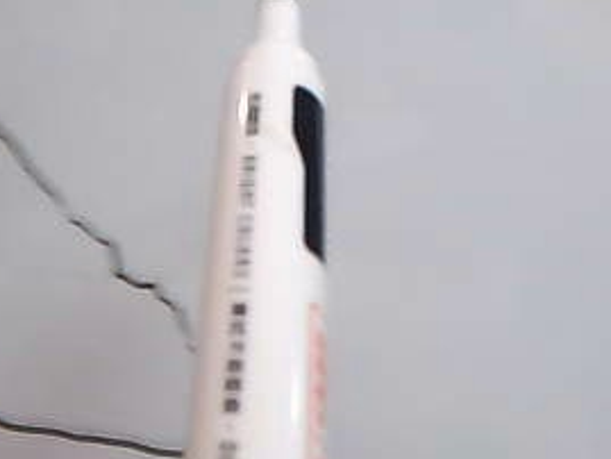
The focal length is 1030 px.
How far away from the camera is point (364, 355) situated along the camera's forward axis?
348mm

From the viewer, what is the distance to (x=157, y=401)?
365mm

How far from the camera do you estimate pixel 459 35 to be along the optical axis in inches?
12.22

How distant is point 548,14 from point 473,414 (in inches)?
5.32

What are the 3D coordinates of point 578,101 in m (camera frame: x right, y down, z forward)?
(0.083, -0.039, 0.311)

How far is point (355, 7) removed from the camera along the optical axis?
1.026ft

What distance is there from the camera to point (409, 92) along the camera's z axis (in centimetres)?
31.8

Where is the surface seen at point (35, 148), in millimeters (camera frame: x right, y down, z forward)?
(-89, -27, 343)

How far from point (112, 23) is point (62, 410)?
13.8cm

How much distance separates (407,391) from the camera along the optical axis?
1.147ft

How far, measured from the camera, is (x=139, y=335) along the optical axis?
14.09 inches

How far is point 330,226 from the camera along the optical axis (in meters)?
0.336

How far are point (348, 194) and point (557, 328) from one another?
0.265 feet
